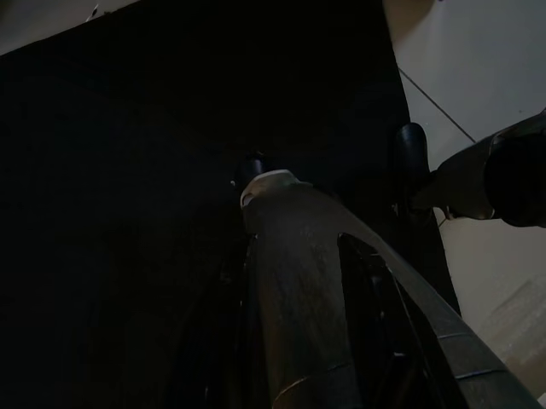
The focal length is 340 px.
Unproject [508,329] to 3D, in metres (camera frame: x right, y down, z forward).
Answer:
(0.507, 0.268, 0.727)

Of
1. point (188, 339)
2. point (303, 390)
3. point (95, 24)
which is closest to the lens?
point (188, 339)

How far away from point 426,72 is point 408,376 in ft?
2.19

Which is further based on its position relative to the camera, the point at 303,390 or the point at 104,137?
the point at 104,137

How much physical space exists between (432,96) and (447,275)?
358 millimetres

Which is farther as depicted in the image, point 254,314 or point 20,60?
point 20,60

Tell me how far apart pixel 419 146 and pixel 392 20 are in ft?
0.75

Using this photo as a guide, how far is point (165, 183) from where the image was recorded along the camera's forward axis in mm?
600

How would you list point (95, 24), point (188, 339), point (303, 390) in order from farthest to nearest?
point (95, 24), point (303, 390), point (188, 339)

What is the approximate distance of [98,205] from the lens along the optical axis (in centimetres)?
60.2

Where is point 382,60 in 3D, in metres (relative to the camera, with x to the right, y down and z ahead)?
(0.194, -0.254, 0.597)

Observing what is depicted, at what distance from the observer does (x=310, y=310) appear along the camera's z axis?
12.1cm

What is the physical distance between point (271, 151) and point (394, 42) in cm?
29.2

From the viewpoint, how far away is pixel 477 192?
370mm

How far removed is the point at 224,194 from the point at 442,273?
0.47 metres

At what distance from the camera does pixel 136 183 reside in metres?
0.60

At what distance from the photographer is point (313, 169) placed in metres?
0.61

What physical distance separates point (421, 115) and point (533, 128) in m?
0.35

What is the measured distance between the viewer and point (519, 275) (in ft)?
2.31

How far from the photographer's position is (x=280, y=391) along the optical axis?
0.356ft

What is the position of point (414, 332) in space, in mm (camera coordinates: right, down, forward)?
(31, 28, 74)

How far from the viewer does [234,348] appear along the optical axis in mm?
73
